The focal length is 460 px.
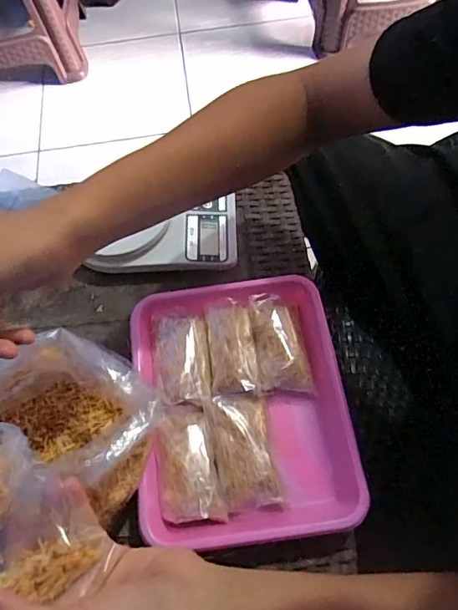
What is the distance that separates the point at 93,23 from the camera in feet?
4.34

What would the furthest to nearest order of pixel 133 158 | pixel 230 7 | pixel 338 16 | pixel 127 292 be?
1. pixel 230 7
2. pixel 338 16
3. pixel 127 292
4. pixel 133 158

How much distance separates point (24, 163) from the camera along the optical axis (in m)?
1.14

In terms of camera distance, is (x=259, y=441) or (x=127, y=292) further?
(x=127, y=292)

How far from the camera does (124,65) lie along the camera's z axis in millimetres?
1254

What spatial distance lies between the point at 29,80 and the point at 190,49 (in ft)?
1.43

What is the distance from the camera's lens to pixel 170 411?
40.3cm

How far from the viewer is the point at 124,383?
37.5 cm

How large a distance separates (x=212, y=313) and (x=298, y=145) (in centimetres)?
16.8

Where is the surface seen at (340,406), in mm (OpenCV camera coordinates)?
(100, 91, 418)

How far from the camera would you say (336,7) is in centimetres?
113.6

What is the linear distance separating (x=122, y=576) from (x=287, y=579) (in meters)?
0.10

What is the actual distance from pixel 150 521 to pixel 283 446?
126mm

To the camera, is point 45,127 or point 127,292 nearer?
point 127,292

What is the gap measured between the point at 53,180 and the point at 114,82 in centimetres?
31.4

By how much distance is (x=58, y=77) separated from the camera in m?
1.21

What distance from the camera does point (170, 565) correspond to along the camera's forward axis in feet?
0.91

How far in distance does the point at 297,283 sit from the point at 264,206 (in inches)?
4.75

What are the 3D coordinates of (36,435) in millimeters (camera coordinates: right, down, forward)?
(-167, 114, 403)

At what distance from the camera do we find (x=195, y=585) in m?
0.26

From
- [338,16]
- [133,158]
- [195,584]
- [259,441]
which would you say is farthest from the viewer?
[338,16]

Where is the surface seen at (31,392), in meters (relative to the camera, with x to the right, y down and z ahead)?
(-0.168, 0.074, 0.395)

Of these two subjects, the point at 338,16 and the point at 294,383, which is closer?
the point at 294,383
